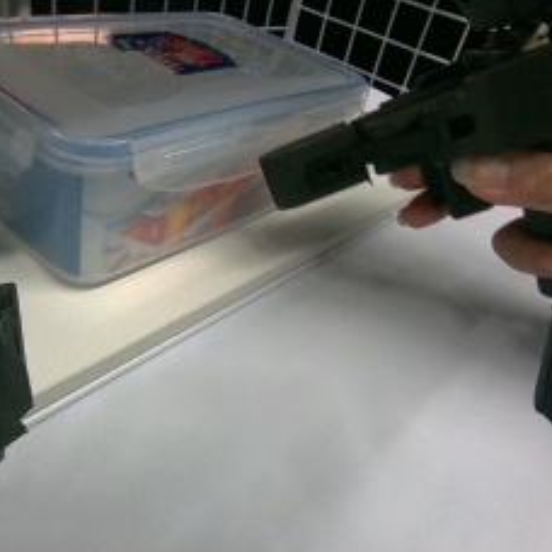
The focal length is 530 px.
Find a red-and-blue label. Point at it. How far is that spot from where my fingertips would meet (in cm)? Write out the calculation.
Where the fingertips would meet: pixel (280, 318), depth ≈ 11.2 cm
Red-and-blue label: pixel (173, 49), depth ≈ 24.7 cm
Forward = object depth - fingertip depth = 24.7 - 11.2 = 13.5 cm
Right of the fingertips ≈ -3.8 cm
Down from the fingertips ≈ -11.9 cm
Straight-line distance = √(forward² + right² + down²) = √(13.5² + (-3.8)² + (-11.9)²) = 18.4 cm
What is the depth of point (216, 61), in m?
0.25
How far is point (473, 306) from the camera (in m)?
0.29
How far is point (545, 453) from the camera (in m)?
0.21
